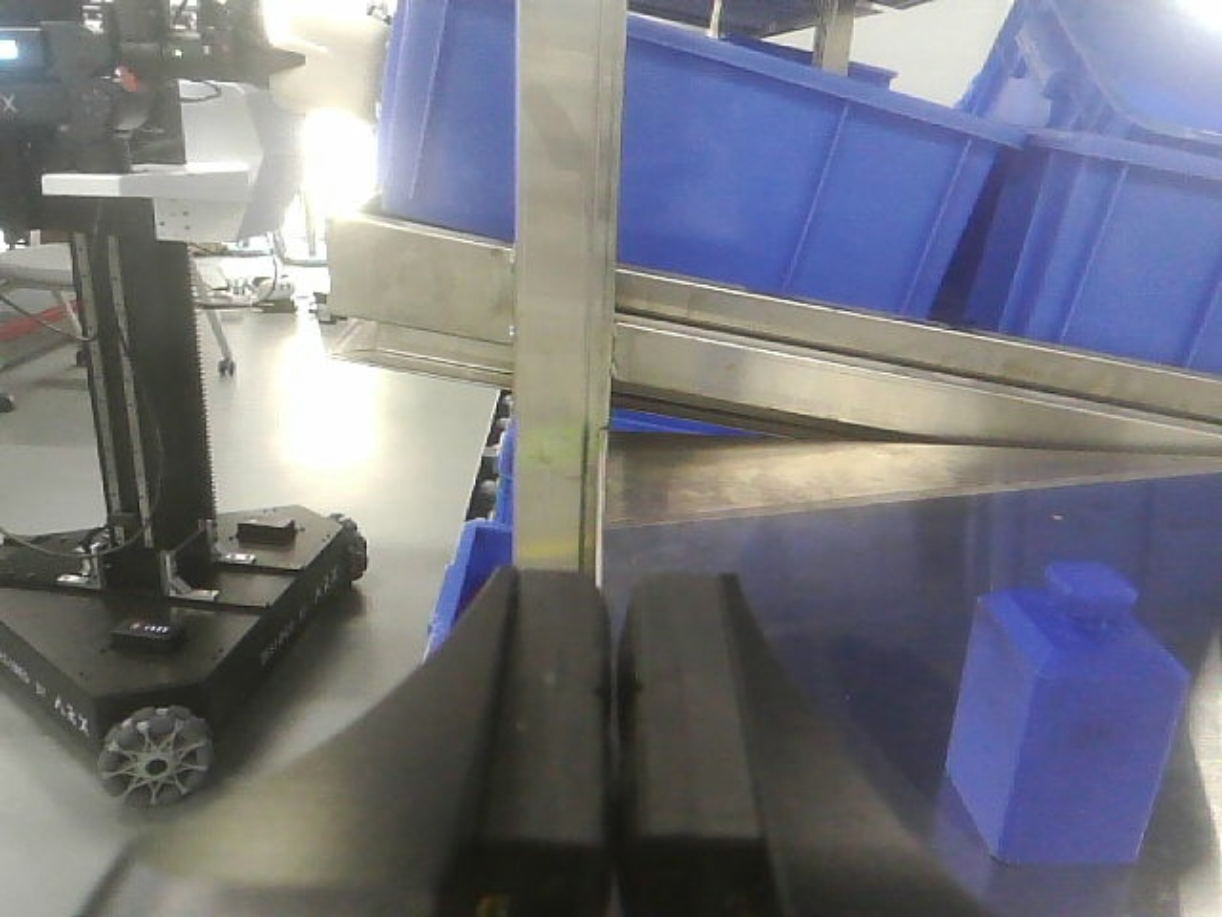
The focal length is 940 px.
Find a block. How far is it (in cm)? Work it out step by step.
Pixel: (1060, 719)
Edge pixels: (1040, 863), (1098, 565)
Size in pixels = sqrt((1098 - 1040)**2 + (863 - 565)**2) = 304 px
Actual size ~ 9.0 cm
Depth = focal length * actual size / size in pixels = 940 * 9.0 / 304 = 27.8 cm
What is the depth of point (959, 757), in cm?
30.2
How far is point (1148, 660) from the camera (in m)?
0.262
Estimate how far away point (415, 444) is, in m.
2.602
